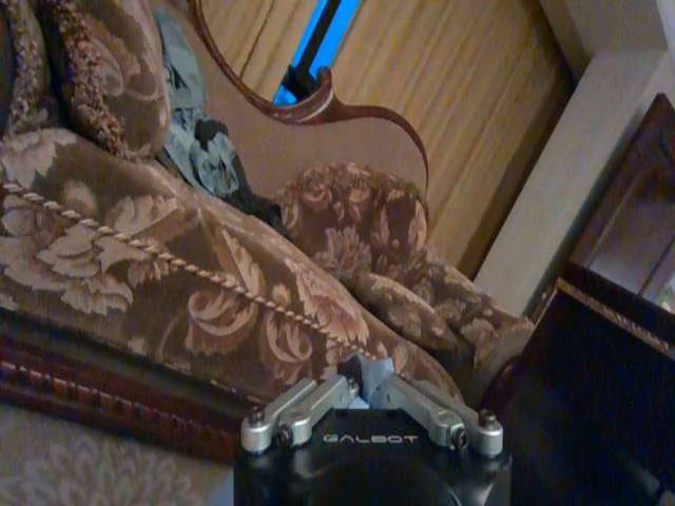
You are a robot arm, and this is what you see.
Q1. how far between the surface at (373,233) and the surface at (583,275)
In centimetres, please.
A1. roughly 99.8 cm

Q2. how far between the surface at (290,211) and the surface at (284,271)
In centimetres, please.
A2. roughly 55.9 cm

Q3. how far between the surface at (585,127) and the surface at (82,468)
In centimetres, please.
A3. roughly 303.1 cm

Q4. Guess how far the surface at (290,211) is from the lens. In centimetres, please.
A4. Close to 134.4 cm.

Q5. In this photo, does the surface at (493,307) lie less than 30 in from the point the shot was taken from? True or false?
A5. False

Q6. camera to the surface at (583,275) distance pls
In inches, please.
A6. 24.4 in.

